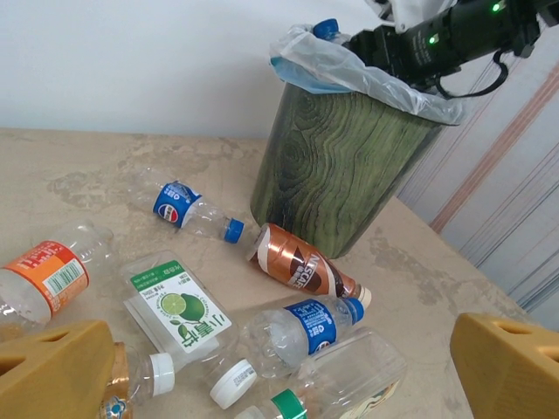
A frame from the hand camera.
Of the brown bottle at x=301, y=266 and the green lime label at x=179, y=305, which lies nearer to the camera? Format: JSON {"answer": "green lime label"}
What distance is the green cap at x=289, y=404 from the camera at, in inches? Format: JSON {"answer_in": 10.7}
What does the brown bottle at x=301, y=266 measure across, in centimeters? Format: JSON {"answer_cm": 5.5}
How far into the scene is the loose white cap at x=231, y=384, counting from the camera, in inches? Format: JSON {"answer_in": 10.9}
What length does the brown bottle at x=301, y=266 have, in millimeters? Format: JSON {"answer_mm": 143}
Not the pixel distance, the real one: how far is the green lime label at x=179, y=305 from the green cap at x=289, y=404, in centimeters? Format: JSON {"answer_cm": 12.8}
